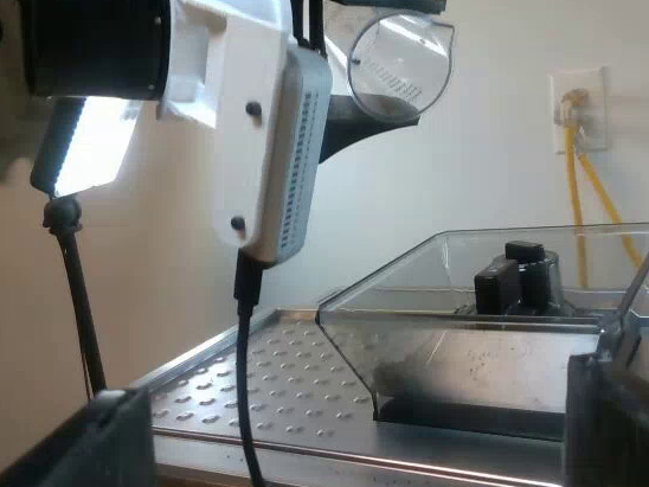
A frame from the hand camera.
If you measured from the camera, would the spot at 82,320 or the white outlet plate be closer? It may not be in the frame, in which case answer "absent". the white outlet plate
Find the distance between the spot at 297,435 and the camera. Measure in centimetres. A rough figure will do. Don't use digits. thirty-three centimetres
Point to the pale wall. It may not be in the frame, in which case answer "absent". 480,128
